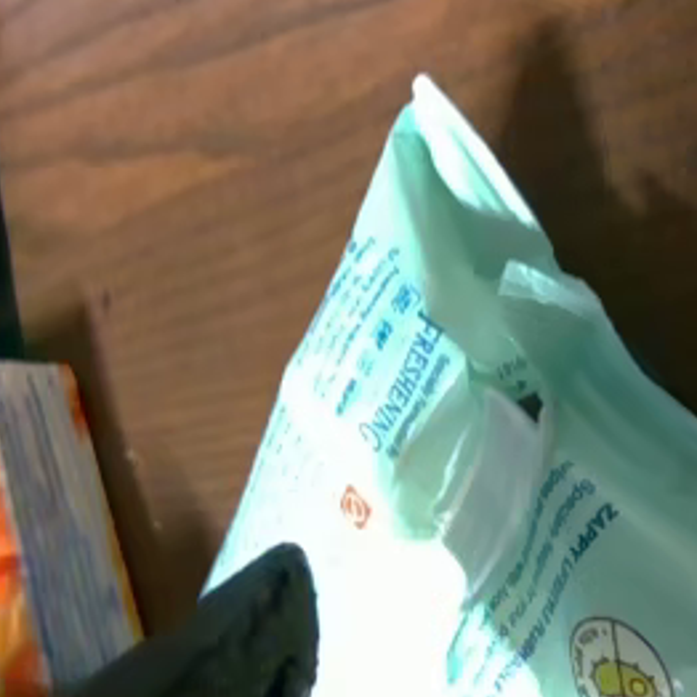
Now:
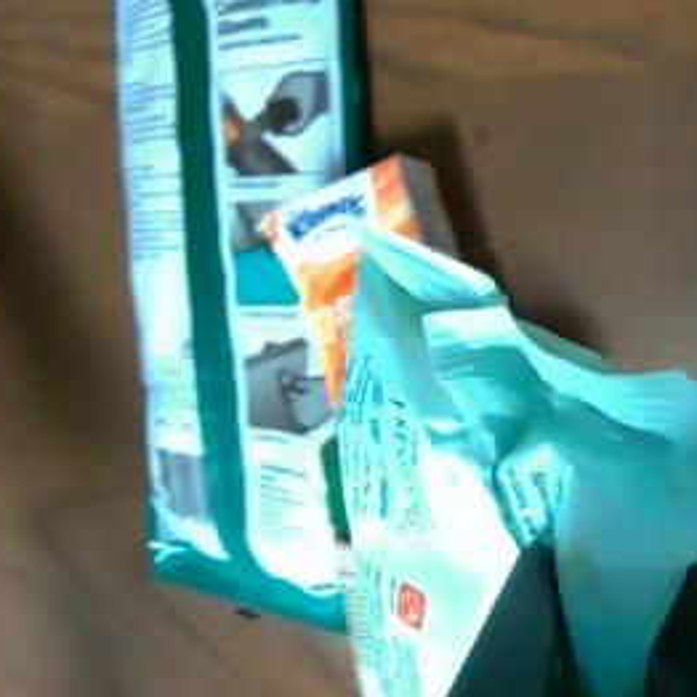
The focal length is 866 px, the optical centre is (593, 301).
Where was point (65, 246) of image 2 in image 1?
out of view
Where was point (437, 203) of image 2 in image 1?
[62, 417]
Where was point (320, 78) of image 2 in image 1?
out of view
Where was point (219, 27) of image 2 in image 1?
out of view
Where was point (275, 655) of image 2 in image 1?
out of view
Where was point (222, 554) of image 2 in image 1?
out of view
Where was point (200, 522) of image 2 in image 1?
out of view
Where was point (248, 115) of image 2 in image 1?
out of view
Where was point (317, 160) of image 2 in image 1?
out of view
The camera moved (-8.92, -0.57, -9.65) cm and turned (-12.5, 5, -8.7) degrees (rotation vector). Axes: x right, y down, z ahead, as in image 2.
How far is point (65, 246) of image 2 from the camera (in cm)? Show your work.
Match in image 1: out of view, so can't triangulate
Estimated depth ~ 41.1 cm
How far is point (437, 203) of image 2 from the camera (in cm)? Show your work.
Match in image 1: (62, 417)
Lens distortion: small
Without the rotation = (62, 417) rotated by (12.5, -5, 8.7) degrees = (-49, 136)
Shift in x = -49 - 437 = -486 px
Pixels from centre = -49 - 593 = -642 px
Depth = (focal length * move right - pixels from centre * move ahead) / shift = (866 * (-8.92) - (-642) * (-9.65)) / (-486) = (-7724.72 - 6195.3) / (-486) = -13920.02 / (-486) = 28.6 cm
